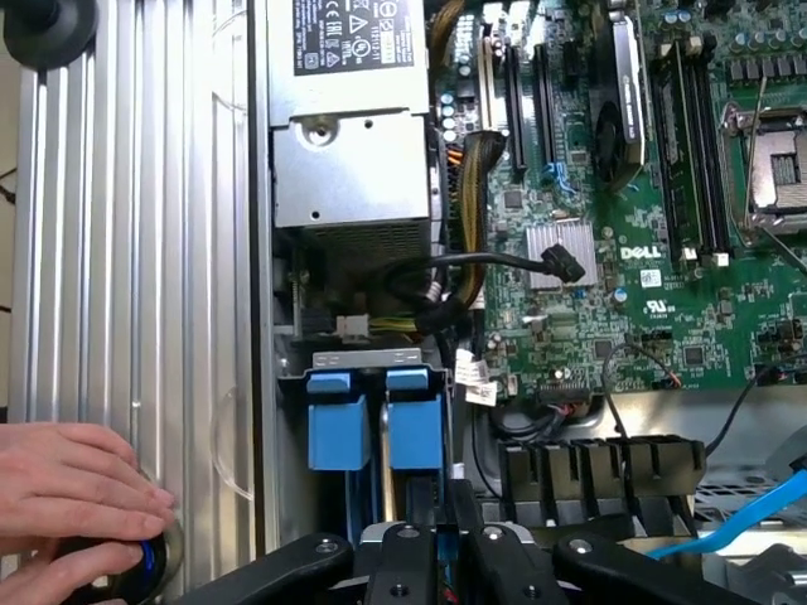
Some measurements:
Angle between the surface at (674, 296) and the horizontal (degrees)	2°
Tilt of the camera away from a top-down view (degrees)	8°
